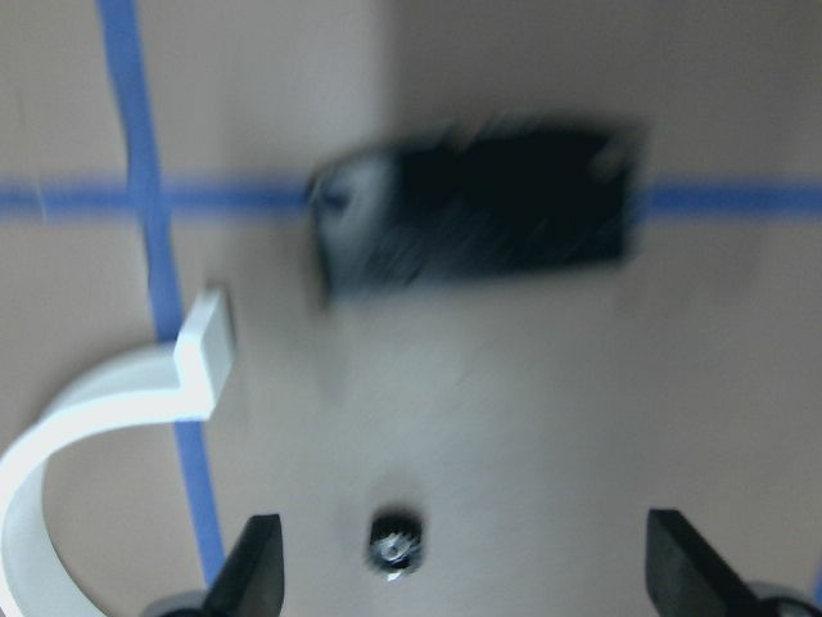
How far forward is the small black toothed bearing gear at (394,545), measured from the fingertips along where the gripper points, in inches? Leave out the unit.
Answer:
4
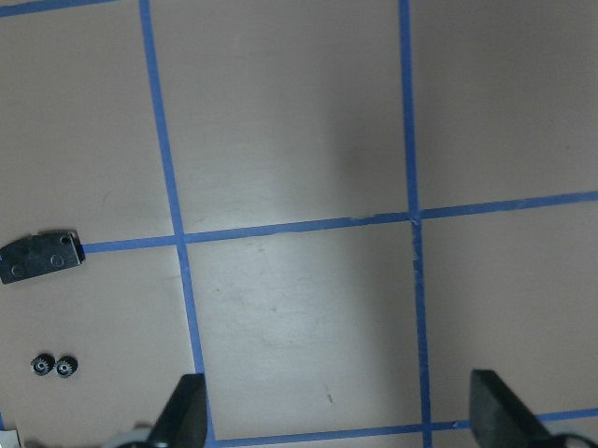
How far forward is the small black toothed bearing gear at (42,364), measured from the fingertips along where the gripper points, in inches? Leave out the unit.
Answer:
12
